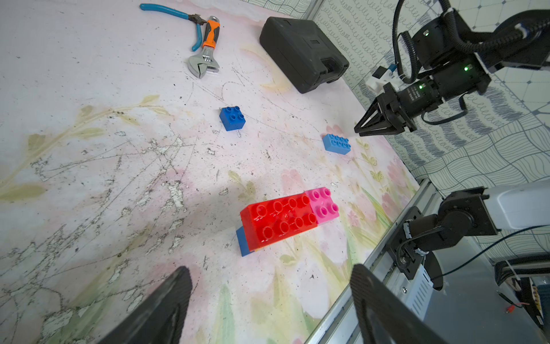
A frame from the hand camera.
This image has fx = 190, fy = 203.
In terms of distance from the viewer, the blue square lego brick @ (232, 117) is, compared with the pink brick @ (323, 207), farther.
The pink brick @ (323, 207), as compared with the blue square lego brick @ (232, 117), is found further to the right in the image.
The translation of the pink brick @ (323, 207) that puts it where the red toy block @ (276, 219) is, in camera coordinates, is 0.046 m left, 0.005 m down and 0.023 m back.
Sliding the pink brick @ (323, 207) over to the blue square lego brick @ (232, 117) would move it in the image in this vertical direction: up.
